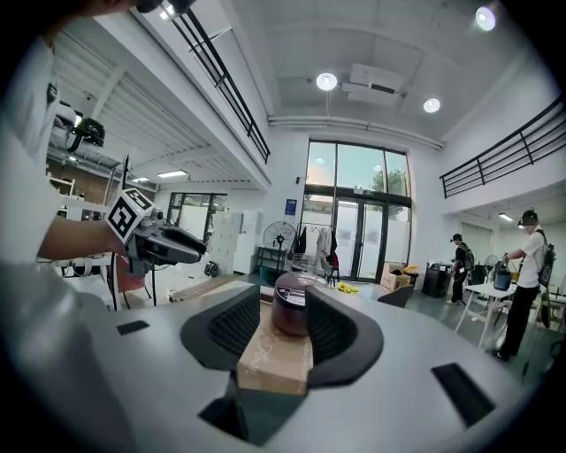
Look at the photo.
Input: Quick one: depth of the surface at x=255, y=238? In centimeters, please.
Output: Close to 354.2 cm.
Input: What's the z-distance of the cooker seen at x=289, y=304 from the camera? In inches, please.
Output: It's 18.0 in away.
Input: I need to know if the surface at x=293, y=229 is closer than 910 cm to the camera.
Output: Yes.
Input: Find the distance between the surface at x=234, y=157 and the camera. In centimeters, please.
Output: 219.5 cm.
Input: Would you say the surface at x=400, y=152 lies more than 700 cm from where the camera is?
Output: No.
